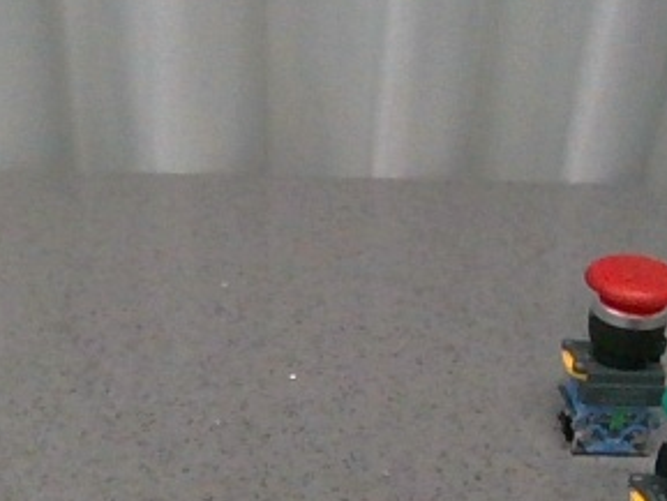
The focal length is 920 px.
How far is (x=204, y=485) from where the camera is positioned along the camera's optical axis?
13.55 inches

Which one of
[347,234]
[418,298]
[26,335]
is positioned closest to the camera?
[26,335]

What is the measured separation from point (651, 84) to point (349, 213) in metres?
0.239

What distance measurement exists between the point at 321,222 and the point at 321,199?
4.8 centimetres

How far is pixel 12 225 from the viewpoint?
0.587 meters

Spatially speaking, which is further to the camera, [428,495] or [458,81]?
[458,81]

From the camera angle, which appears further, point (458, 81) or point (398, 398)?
point (458, 81)

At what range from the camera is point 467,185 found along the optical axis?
691 mm

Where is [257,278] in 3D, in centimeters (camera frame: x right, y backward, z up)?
(-4.3, -52.1, -1.6)

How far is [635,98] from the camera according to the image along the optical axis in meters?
0.680

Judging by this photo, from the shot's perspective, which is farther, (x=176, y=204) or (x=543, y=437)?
(x=176, y=204)

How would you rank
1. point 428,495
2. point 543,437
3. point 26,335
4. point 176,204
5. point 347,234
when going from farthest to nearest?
1. point 176,204
2. point 347,234
3. point 26,335
4. point 543,437
5. point 428,495

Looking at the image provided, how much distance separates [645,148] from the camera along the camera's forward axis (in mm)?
702

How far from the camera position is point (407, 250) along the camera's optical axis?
0.570 m

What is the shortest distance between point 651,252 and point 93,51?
40.2 centimetres

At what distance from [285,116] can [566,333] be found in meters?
0.300

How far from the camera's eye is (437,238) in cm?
58.8

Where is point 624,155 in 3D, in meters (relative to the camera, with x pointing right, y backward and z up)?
(0.212, -0.696, 0.068)

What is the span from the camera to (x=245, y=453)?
36.5 cm

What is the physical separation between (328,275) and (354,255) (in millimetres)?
36

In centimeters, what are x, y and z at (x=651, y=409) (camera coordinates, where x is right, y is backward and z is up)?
(12.6, -36.6, -6.3)

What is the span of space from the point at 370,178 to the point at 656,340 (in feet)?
1.193

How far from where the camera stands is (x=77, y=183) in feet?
2.181
